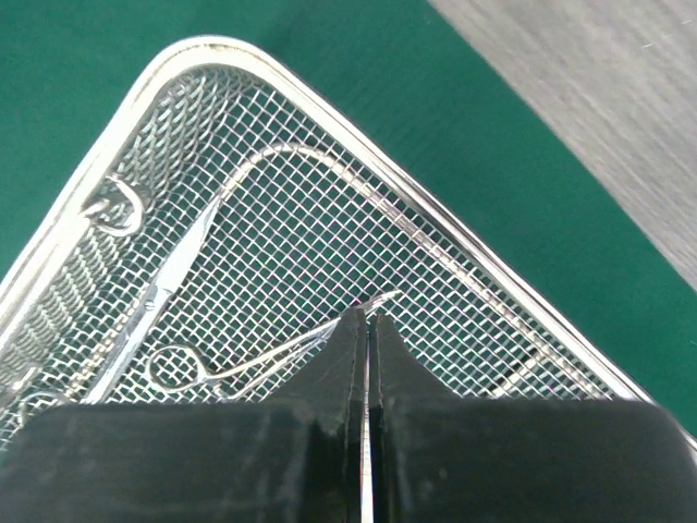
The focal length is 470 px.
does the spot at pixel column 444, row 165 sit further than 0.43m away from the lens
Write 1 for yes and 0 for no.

0

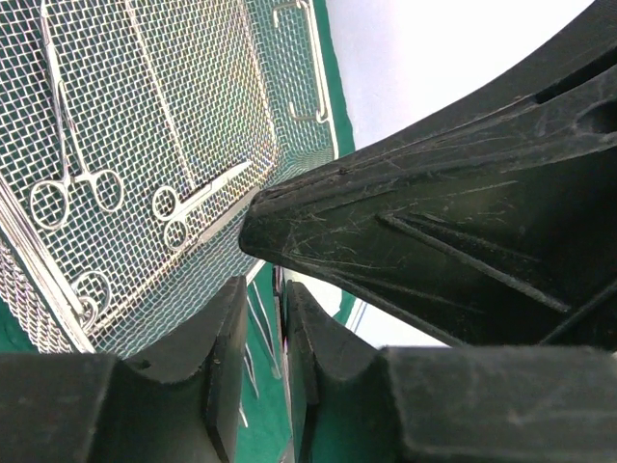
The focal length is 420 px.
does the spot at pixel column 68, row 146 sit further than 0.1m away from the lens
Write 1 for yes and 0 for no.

1

